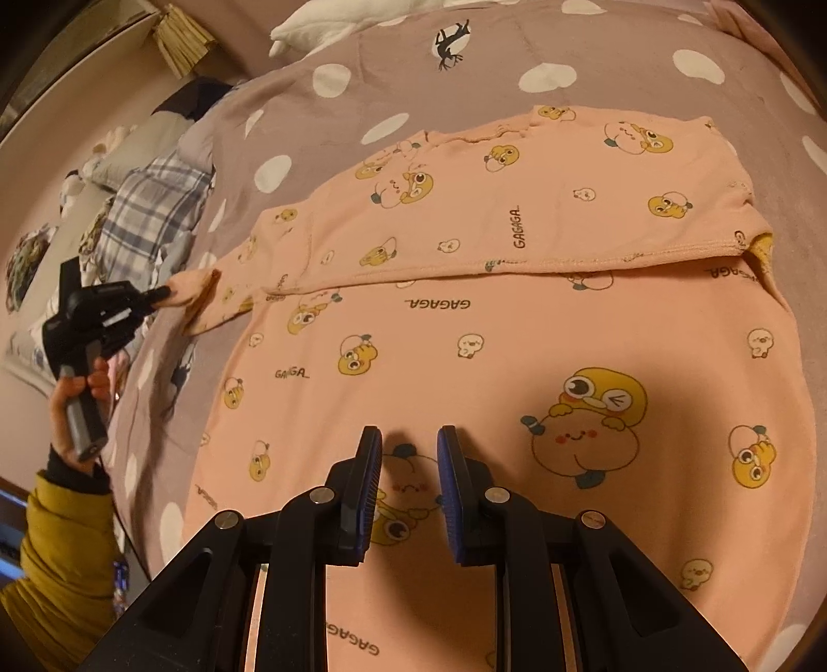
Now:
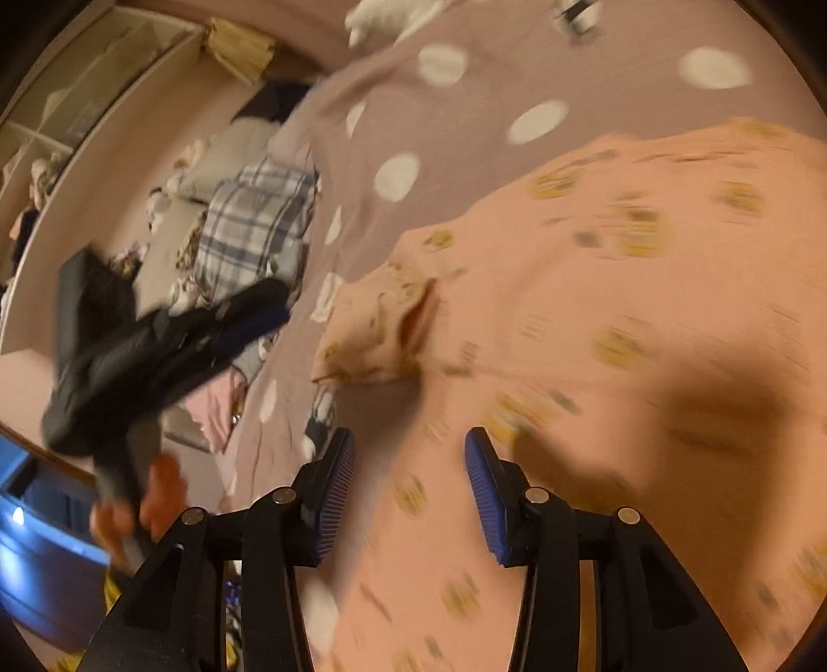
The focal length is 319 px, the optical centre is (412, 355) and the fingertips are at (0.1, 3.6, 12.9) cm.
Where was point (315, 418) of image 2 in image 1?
[179, 366]
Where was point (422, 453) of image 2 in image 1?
[242, 358]
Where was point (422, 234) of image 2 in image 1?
[275, 212]
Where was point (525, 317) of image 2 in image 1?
[323, 252]
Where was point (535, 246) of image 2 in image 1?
[344, 208]
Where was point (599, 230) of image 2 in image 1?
[388, 191]
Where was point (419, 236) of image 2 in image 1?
[273, 213]
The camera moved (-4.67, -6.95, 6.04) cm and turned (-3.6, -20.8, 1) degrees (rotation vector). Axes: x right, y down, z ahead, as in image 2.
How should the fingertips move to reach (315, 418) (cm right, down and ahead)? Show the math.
Same point in image 1: (179, 366)
Lens distortion: noticeable, but triangulation still works here
Without the rotation = (179, 366) rotated by (3.6, 20.8, -1) degrees = (325, 348)
Parallax in y = 348 - 418 = -70 px
Pixels from centre = 348 - 355 = -7 px
Depth = (focal length · move down - pixels from centre · move ahead) / parallax = (319 · (-6.95) - (-7) · 6.04) / (-70) = (-2217.05 - (-42.28)) / (-70) = -2174.77 / (-70) = 31.1 cm
Right of the camera ≈ -9.9 cm
Down from the camera ≈ 6.4 cm
From the fingertips = (right, down, depth) - fingertips = (-9.9, 6.4, 31.1) - (0.1, 3.6, 12.9) = (-10.0, 2.8, 18.2) cm
Is that point where the fingertips would close? no
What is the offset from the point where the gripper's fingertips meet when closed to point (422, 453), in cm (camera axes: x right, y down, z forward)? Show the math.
Same point in image 1: (242, 358)
Lens distortion: noticeable, but triangulation still works here
Without the rotation = (242, 358) rotated by (3.6, 20.8, -1) degrees = (371, 340)
Parallax in y = 340 - 453 = -113 px
Pixels from centre = 340 - 355 = -15 px
Depth = (focal length · move down - pixels from centre · move ahead) / parallax = (319 · (-6.95) - (-15) · 6.04) / (-113) = (-2217.05 - (-90.6)) / (-113) = -2126.45 / (-113) = 18.8 cm
Right of the camera = (x - centre x) · depth / focal length = (422 - 412) · 18.8 / 319 = 0.6 cm
Down from the camera = (y - centre y) · depth / focal length = (453 - 355) · 18.8 / 319 = 5.8 cm
From the fingertips = (right, down, depth) - fingertips = (0.6, 5.8, 18.8) - (0.1, 3.6, 12.9) = (0.5, 2.2, 5.9) cm
Is that point where the fingertips would close? no
